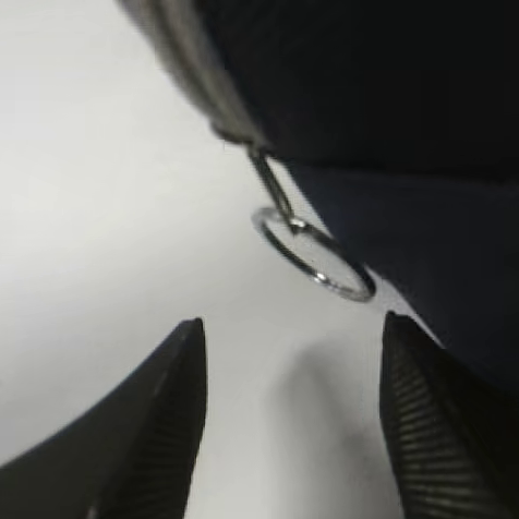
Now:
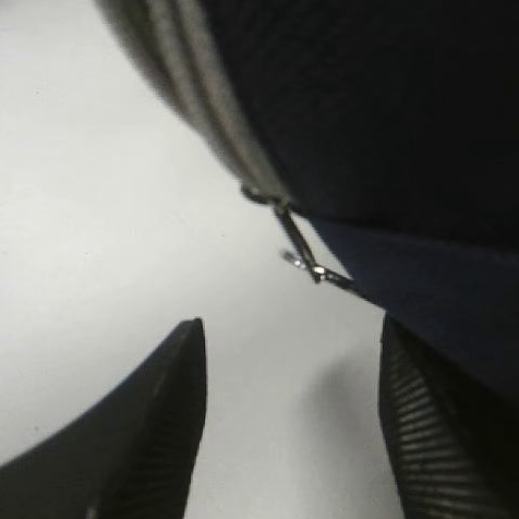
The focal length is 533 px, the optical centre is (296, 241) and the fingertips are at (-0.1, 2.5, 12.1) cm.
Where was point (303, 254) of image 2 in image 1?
[279, 204]
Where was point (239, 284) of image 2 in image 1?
[218, 238]
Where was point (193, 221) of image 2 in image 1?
[174, 171]
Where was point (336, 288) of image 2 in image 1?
[317, 244]
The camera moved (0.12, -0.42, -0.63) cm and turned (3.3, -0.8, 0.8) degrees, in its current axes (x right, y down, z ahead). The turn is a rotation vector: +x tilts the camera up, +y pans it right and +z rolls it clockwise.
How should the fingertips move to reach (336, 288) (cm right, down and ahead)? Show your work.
Match in image 1: (317, 244)
Lens distortion: too large to triangulate
Depth ≈ 18.5 cm
Right of the camera = (x - centre x) · depth / focal length = (336 - 296) · 18.5 / 533 = 1.4 cm
Down from the camera = (y - centre y) · depth / focal length = (288 - 241) · 18.5 / 533 = 1.6 cm
Offset = (right, down, depth) - fingertips = (1.4, 1.6, 18.5) - (-0.1, 2.5, 12.1) = (1.5, -0.9, 6.4) cm
Between the fingers? no
